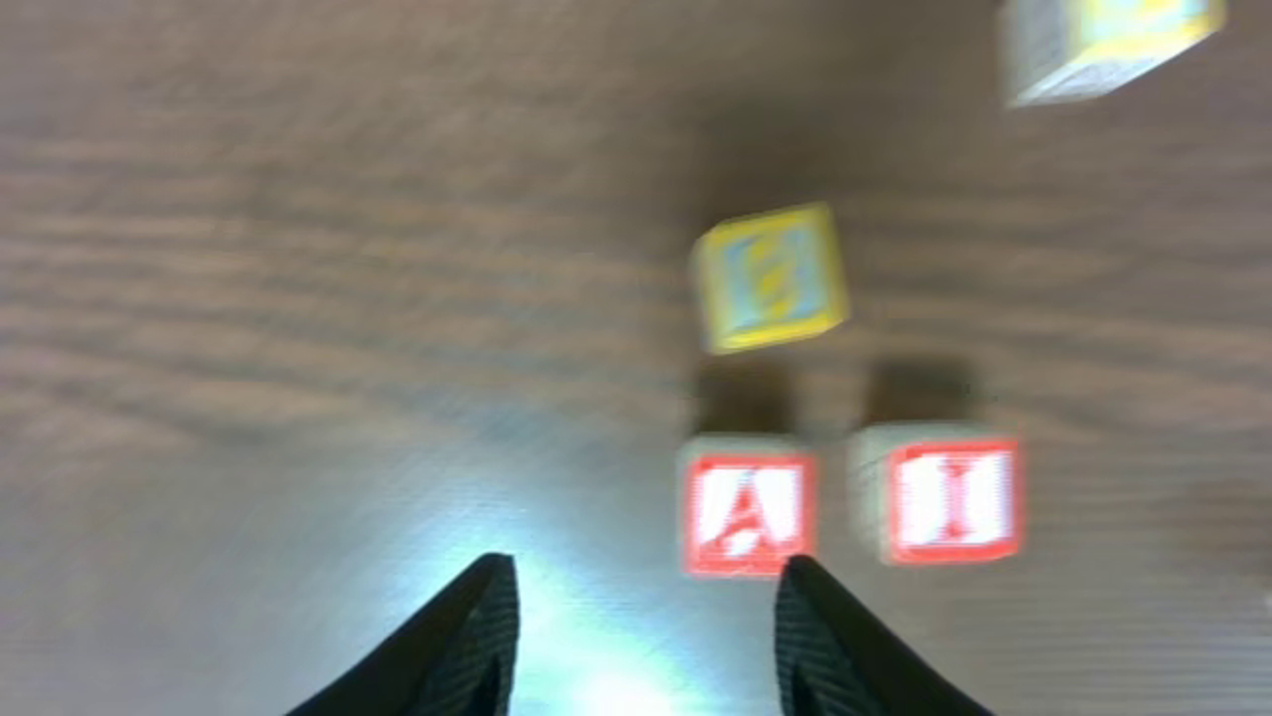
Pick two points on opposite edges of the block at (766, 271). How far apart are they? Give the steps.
Real span ≈ 3.1 cm
Edge pixels: (755, 215), (780, 342)
Span in the image = sqrt((780 - 755)^2 + (342 - 215)^2) = 129 px
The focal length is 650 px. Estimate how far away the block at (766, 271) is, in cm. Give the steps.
Depth = focal length * real span / span in the image = 650 * 3.1 / 129 = 15.6 cm
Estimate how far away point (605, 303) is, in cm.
19.0
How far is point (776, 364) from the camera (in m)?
0.189
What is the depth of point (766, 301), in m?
0.158
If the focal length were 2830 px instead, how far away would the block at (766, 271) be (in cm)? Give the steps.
Depth = focal length * real span / span in the image = 2830 * 3.1 / 129 = 68.0 cm
